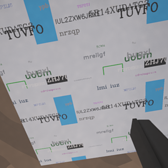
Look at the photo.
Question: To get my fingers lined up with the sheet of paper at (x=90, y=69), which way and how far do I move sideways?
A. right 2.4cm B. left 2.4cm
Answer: A.

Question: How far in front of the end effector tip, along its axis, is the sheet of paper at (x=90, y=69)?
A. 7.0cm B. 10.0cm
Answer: B.

